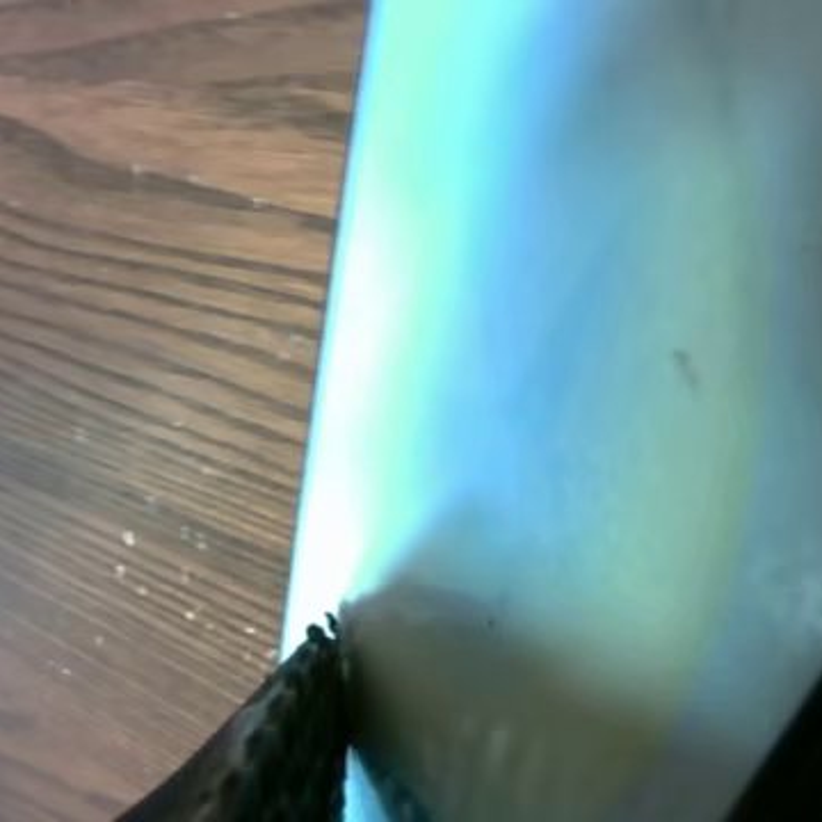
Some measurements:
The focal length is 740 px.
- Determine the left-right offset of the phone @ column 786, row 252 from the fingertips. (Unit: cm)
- Right 2.4 centimeters
